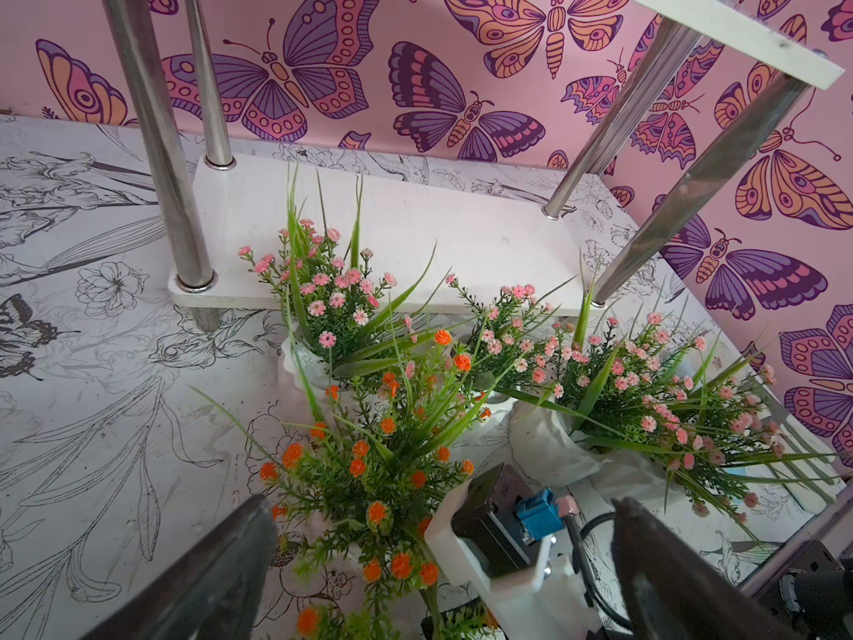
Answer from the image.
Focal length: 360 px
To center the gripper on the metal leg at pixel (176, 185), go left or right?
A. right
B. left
B.
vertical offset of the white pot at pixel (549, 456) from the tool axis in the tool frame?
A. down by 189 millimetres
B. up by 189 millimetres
A.
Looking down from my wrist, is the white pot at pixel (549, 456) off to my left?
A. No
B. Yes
A.
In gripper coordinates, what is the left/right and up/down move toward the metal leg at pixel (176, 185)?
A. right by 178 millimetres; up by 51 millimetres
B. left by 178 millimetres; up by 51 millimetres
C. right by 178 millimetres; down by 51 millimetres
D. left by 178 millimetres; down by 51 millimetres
B.
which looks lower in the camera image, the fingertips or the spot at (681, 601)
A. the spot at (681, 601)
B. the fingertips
A.
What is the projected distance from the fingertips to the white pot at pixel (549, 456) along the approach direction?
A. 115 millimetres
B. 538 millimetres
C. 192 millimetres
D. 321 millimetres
C.
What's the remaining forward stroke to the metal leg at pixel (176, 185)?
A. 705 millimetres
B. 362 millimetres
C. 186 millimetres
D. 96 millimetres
C.
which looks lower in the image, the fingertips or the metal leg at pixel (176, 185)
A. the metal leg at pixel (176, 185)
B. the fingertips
B.
